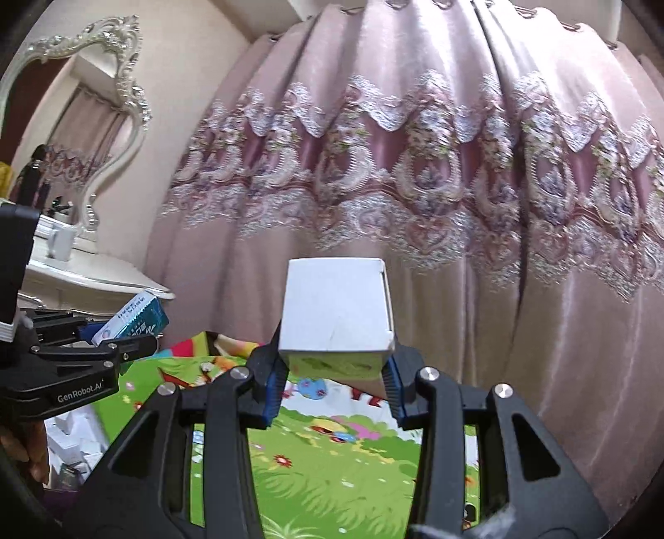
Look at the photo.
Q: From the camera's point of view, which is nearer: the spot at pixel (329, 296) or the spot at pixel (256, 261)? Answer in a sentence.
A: The spot at pixel (329, 296) is nearer the lens.
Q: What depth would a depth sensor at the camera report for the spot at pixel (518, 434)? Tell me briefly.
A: About 47 mm from the camera.
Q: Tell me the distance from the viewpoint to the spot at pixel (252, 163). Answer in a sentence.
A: That's 905 mm.
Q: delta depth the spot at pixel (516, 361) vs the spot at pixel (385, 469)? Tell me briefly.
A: 89 mm.
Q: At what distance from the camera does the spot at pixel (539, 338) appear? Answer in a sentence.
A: I'd estimate 441 mm.
